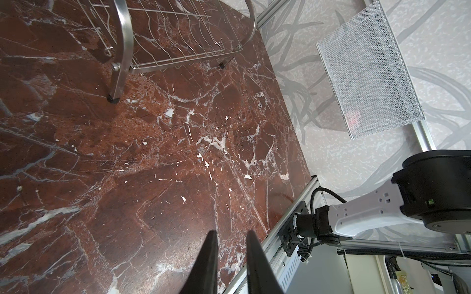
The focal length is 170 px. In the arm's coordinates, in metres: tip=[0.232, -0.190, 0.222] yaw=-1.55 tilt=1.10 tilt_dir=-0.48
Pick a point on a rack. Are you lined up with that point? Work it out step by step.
Rack: at (156, 35)
Where the gripper would land if lowered straight down: (129, 234)
Error right in the picture ~ -0.037 m, ignoring height (the point only appears right of the landing spot because of the viewpoint)
Error up in the picture ~ 0.360 m
Picture right, in the arm's axes = (cos(yaw), sin(yaw)) = (cos(-1.55), sin(-1.55)) = (0.021, -1.000)
Picture up, in the arm's axes = (-sin(yaw), cos(yaw)) = (1.000, 0.021)
Move = error right * picture right + error up * picture up = -0.037 * (0.021, -1.000) + 0.360 * (1.000, 0.021) = (0.359, 0.045) m
Goal = tip + move = (0.232, -0.190) + (0.359, 0.045) = (0.591, -0.145) m
Length of the move = sqrt(0.359**2 + 0.045**2) = 0.362 m
Lined up (within 0.02 m)? 0.362 >= 0.02, so no
